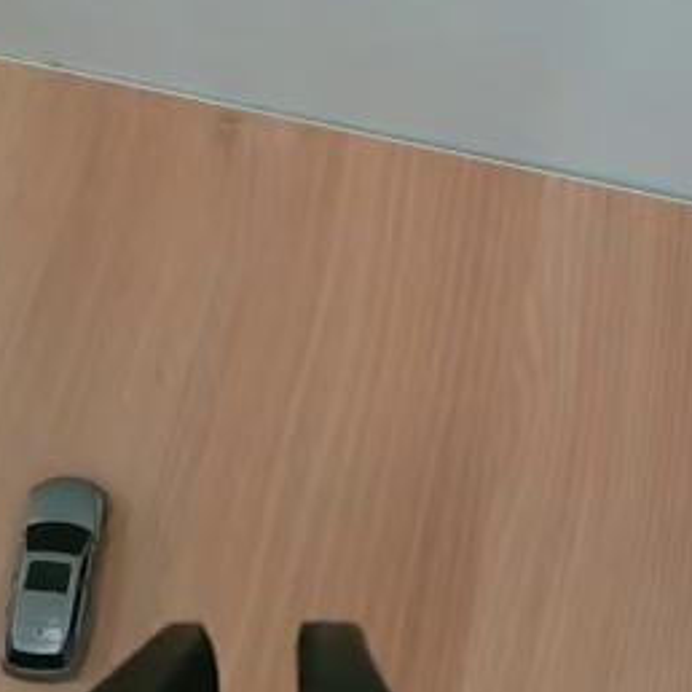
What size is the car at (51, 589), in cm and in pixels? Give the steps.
True size ≈ 6.6 cm
Edges: (39, 677), (68, 478)
Size in the image = sqrt((68 - 39)^2 + (677 - 478)^2) = 201 px
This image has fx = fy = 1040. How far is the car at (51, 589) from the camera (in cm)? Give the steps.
Depth = focal length * true size / size in the image = 1040 * 6.6 / 201 = 34.1 cm
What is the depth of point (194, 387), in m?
0.39
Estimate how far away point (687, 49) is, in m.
0.34
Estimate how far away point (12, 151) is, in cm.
41.3
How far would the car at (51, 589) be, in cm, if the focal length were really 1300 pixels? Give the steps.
Depth = focal length * true size / size in the image = 1300 * 6.6 / 201 = 42.7 cm
